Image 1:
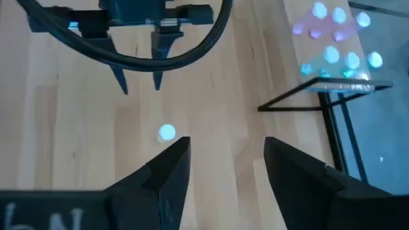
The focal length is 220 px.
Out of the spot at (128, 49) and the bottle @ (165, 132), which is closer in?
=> The bottle @ (165, 132)
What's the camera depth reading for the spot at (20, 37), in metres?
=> 0.385 meters
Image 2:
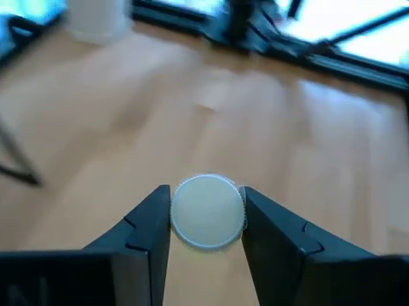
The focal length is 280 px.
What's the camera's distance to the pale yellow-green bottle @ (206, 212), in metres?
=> 0.097 meters
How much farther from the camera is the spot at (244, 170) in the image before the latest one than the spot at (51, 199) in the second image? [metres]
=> 0.124 meters
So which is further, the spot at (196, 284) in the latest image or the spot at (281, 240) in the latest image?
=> The spot at (196, 284) in the latest image
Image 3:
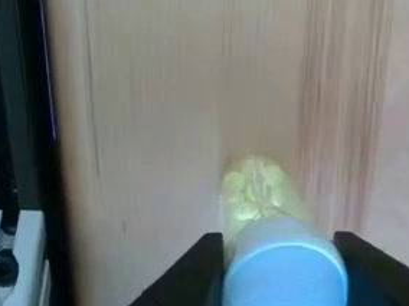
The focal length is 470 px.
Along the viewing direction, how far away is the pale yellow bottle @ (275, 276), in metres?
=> 0.088 meters
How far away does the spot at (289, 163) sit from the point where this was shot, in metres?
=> 0.153 meters
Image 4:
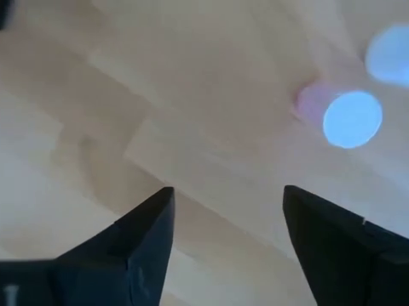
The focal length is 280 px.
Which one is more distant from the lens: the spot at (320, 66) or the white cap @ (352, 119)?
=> The spot at (320, 66)
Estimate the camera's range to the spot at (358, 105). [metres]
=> 0.127 meters
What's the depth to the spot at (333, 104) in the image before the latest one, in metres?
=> 0.146 meters
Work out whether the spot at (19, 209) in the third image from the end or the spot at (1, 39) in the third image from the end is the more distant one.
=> The spot at (1, 39) in the third image from the end
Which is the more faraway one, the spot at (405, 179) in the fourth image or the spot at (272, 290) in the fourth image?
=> The spot at (272, 290) in the fourth image
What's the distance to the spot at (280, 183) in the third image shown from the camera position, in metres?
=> 0.148 meters
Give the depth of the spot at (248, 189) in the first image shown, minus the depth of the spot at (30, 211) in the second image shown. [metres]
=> 0.129 meters
